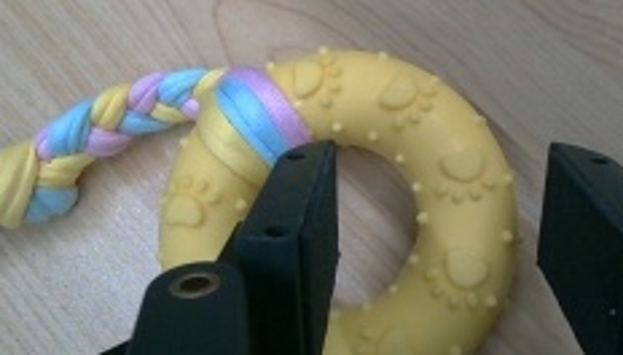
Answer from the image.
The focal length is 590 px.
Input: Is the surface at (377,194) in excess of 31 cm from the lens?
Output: Nope.
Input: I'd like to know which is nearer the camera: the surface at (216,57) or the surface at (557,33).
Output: The surface at (557,33) is closest.
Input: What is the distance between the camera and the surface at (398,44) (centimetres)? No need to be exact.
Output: It's about 13 cm away.
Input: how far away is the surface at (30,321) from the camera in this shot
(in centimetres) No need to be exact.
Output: The depth is 14 cm.
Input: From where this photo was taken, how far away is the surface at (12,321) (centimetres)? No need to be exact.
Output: It's 14 cm away.
